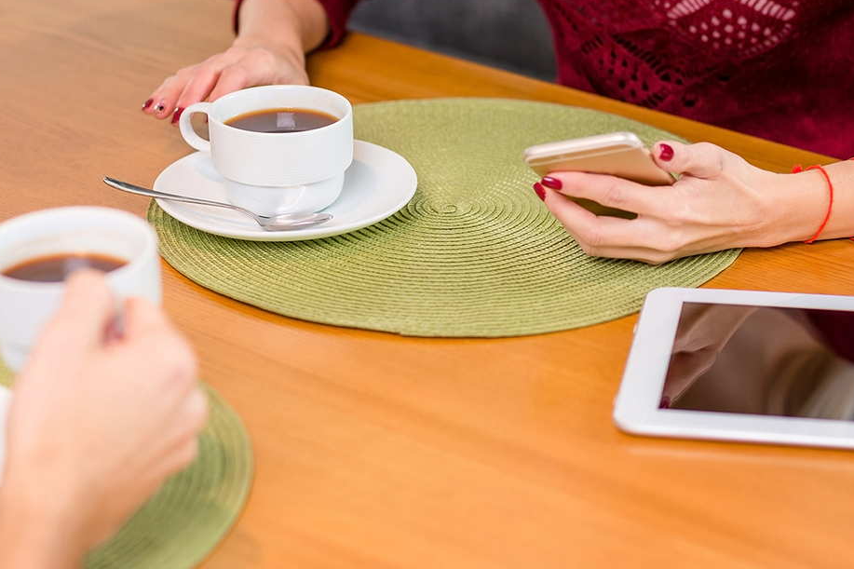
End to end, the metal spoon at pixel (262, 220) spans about 0.143 m.
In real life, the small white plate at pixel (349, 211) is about 0.168 m long.
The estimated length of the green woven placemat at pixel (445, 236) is 0.349 m.
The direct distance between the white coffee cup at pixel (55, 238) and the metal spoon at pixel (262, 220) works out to 0.213 m.
